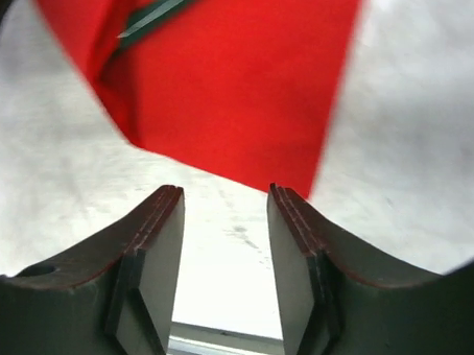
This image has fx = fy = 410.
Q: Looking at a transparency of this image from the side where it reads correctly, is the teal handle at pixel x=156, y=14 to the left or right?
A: Left.
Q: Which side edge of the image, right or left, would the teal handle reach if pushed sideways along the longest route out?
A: Right.
